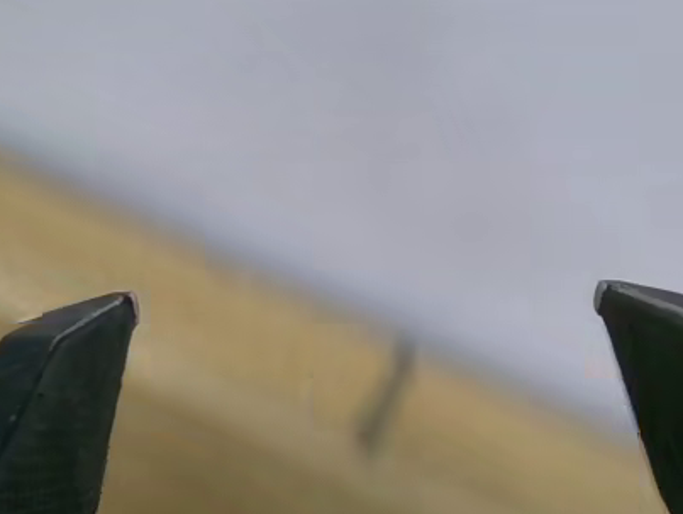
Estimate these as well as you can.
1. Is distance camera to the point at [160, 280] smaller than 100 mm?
No
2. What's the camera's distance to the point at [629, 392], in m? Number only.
0.098
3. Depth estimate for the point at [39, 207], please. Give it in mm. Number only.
262
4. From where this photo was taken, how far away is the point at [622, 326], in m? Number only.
0.098
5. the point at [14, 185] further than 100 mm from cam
Yes
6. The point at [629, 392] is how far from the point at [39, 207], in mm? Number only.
235
